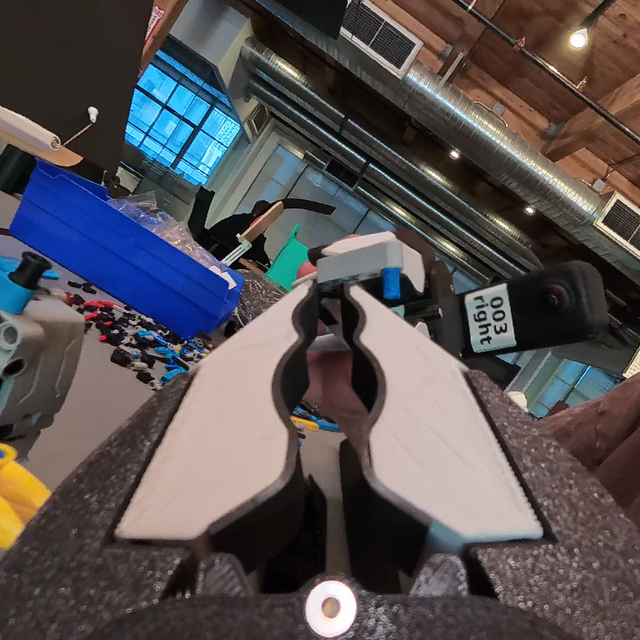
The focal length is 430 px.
the blue bin at (122, 257)/the spot at pixel (103, 519) farther from lens ... The blue bin at (122, 257)
the spot at pixel (227, 414)/the spot at pixel (207, 599) farther from lens ... The spot at pixel (227, 414)
the spot at pixel (482, 337)/the spot at pixel (453, 6) farther from lens ... The spot at pixel (453, 6)
the spot at pixel (138, 259)/the spot at pixel (445, 319) farther from lens ... The spot at pixel (138, 259)
measured distance the spot at pixel (482, 337) to the blue bin at (122, 257) ... 0.485 m
estimated 3D distance, the spot at pixel (103, 519) to the spot at pixel (445, 319) ... 0.215 m
range the spot at pixel (138, 259) to the spot at pixel (207, 599) ... 0.586 m
line length the spot at pixel (227, 414) to the spot at pixel (453, 6) ... 4.599 m
